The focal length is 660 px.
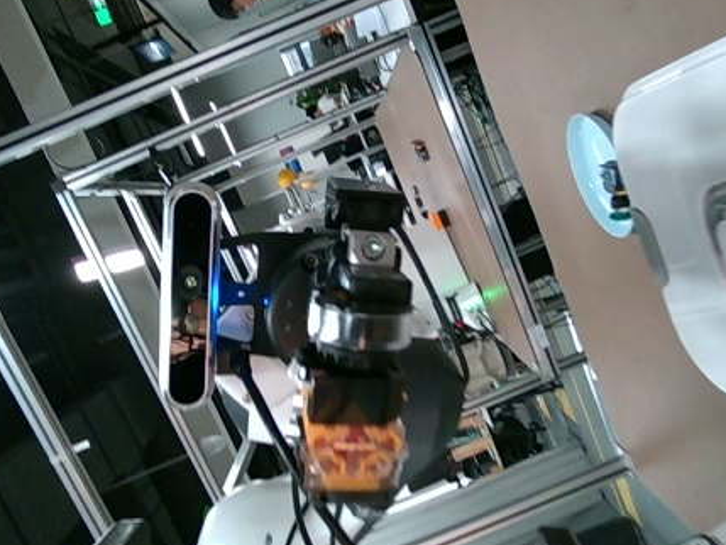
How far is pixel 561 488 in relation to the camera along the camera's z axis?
4.814 ft

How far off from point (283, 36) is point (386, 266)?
1.286 metres

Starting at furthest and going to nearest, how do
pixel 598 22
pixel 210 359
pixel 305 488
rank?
pixel 598 22 → pixel 210 359 → pixel 305 488

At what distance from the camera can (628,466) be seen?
56.30 inches

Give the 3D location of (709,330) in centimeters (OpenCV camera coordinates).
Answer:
(24.3, 4.1, 44.4)

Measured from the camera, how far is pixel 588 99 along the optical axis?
0.896m

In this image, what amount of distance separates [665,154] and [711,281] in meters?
0.089

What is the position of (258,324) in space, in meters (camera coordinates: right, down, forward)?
(-0.059, 0.030, 0.374)

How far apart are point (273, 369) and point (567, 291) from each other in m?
1.117

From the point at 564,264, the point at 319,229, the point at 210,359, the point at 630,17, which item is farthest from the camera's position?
the point at 564,264

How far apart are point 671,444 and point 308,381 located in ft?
3.526

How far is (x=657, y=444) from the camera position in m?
1.186

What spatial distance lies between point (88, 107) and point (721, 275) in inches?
52.73

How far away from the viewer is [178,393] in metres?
0.364

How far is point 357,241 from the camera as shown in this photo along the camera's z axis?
0.253 metres

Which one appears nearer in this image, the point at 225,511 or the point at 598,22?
the point at 225,511

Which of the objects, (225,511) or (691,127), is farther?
(225,511)

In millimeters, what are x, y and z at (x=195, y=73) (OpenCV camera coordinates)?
(-353, -419, 1418)

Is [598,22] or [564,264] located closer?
[598,22]

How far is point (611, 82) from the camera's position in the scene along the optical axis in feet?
2.644

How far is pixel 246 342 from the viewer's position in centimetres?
37.7

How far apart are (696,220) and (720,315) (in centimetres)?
6.8

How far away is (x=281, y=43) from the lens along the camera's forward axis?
4.653 feet
